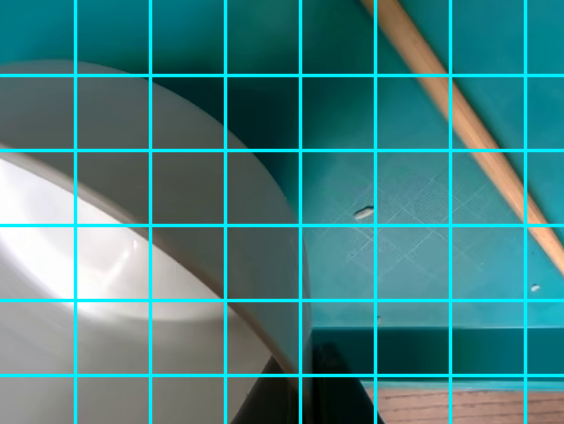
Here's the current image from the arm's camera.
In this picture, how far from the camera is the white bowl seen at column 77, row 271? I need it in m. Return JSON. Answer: {"answer_m": 0.152}
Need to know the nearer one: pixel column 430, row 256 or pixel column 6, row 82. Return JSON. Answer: {"answer": "pixel column 6, row 82"}
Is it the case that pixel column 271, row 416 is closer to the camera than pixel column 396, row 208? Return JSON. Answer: {"answer": true}
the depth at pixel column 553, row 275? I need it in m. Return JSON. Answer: {"answer_m": 0.137}
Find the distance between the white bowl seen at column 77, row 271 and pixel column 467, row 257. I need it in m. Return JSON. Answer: {"answer_m": 0.129}
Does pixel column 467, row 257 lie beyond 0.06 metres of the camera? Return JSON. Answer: {"answer": true}
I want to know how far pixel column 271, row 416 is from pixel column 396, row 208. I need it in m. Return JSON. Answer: {"answer_m": 0.088}
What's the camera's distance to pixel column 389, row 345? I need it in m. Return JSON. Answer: {"answer_m": 0.158}
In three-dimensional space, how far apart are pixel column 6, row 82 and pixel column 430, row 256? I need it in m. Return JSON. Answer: {"answer_m": 0.121}
